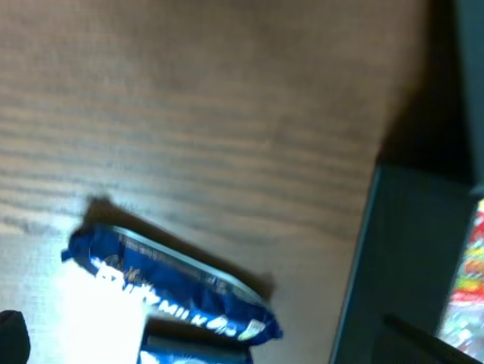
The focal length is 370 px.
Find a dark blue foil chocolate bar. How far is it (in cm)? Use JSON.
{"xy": [195, 292], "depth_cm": 22.6}
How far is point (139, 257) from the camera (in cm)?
22.0
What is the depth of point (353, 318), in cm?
25.1
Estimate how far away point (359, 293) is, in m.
0.247
